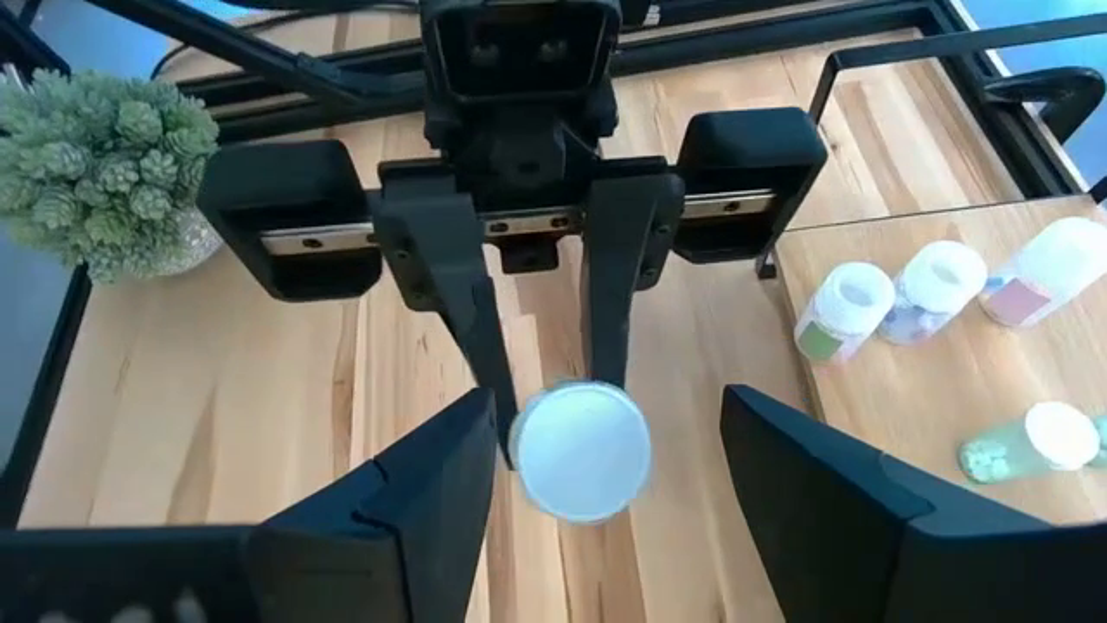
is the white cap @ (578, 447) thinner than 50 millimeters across yes
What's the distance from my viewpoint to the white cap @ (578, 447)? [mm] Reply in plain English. The depth is 120 millimeters.
